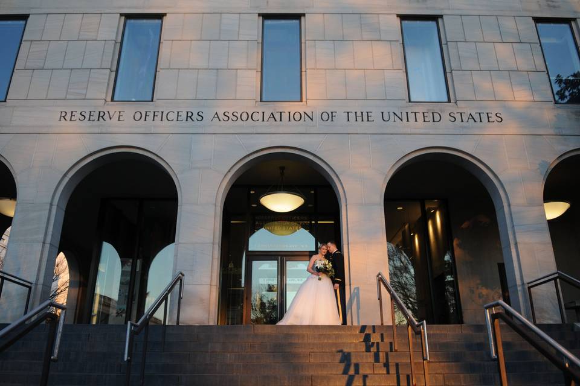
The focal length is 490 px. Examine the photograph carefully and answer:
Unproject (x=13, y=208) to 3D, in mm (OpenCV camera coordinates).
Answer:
(-8042, 448, 14172)

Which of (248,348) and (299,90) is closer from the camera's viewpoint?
(248,348)

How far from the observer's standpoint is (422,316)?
14578mm

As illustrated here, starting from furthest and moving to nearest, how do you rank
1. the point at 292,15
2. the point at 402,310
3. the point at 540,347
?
the point at 292,15
the point at 402,310
the point at 540,347

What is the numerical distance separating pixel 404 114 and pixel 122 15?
318 inches

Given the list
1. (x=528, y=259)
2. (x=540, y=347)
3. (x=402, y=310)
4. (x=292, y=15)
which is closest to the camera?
(x=540, y=347)

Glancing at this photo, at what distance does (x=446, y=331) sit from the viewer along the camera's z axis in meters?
8.53

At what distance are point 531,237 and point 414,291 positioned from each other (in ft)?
15.3

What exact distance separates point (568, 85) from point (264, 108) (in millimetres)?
7964

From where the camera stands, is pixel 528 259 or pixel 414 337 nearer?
pixel 414 337

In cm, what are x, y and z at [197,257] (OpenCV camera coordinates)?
(-205, 142, 1078)

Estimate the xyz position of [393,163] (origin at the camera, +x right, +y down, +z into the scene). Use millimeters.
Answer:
(2488, -704, 11695)

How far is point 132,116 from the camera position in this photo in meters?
12.1

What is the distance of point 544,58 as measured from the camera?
1295cm

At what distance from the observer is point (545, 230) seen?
11117 mm

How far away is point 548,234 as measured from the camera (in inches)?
438

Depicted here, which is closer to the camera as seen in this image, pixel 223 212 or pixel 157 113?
pixel 157 113

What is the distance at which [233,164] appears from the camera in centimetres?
1162

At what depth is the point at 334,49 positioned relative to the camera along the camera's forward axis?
12.9 m

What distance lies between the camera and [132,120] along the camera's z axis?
12.0 meters

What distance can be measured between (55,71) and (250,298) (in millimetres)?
8076

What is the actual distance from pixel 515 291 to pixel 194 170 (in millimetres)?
7827

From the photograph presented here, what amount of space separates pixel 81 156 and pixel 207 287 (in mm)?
4472
